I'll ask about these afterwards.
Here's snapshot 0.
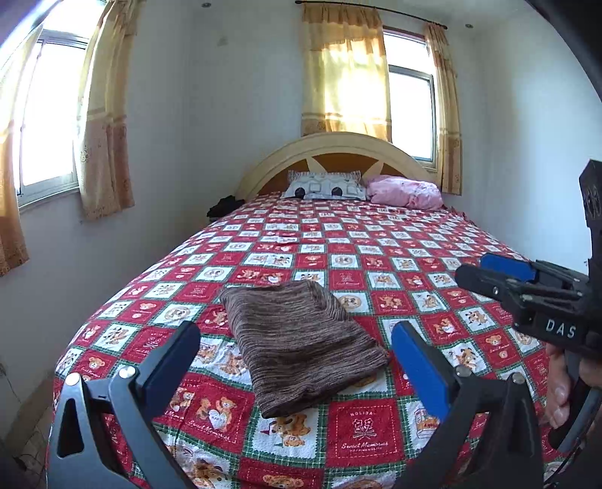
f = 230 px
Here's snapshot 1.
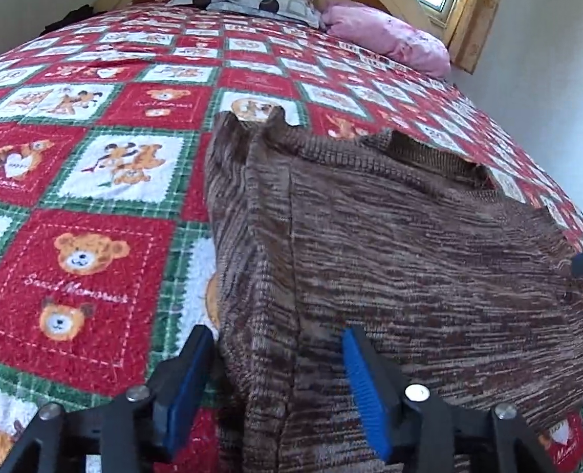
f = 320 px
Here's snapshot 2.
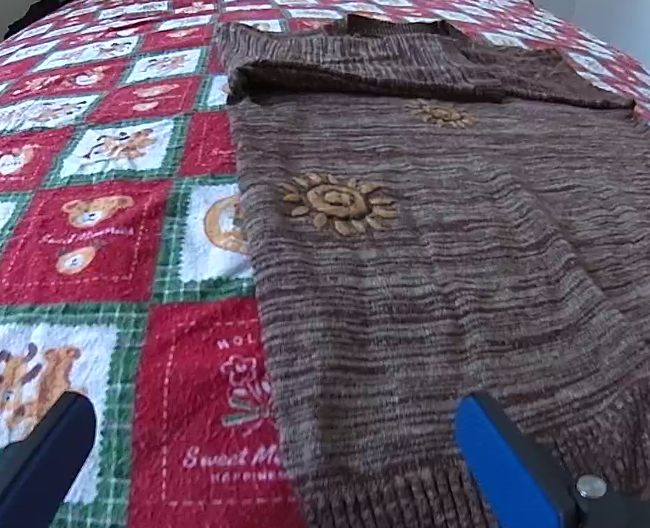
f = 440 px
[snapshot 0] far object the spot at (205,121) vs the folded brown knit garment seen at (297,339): The spot at (205,121).
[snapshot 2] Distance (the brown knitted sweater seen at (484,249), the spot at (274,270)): 0.099 m.
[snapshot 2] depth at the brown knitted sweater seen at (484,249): 0.196 m.
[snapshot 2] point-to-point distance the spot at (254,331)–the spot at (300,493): 0.066 m.
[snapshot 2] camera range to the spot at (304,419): 0.129 m.
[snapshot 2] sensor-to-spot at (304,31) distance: 0.457 m.
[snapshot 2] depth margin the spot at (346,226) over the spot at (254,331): 0.039 m.
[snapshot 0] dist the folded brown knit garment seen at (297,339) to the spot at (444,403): 0.282 m.
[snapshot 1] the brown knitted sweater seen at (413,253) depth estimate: 0.173 m.
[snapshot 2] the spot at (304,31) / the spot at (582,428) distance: 0.480 m.
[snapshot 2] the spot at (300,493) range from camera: 0.116 m.
